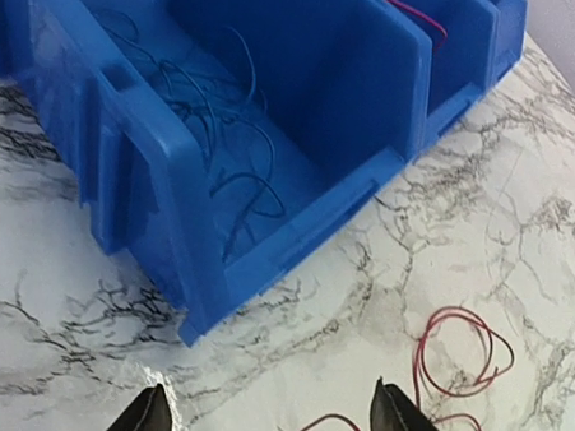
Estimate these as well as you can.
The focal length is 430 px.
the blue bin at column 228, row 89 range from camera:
11.0 inches
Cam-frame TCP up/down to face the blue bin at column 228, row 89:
Up
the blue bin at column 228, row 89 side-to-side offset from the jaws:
Left 1.1 inches
